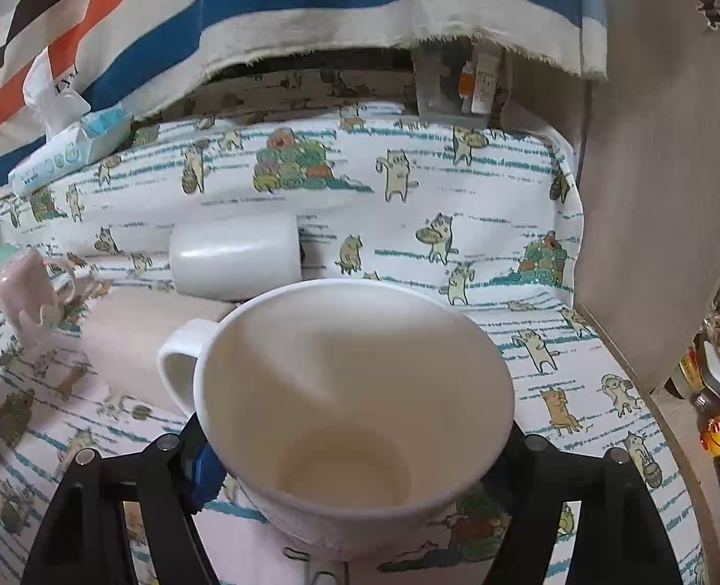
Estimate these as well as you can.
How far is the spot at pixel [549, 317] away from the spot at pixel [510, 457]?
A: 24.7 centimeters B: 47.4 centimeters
A
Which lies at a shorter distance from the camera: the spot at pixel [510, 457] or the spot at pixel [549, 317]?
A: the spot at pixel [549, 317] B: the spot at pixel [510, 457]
B
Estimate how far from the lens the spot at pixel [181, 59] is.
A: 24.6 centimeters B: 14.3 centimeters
A
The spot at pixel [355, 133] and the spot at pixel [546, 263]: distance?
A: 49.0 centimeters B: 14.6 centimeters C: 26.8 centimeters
C
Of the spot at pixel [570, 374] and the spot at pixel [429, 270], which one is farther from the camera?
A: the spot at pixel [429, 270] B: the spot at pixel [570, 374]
A
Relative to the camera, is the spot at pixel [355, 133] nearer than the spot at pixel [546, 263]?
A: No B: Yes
B
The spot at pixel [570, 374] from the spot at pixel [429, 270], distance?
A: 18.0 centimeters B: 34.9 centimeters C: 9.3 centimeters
A
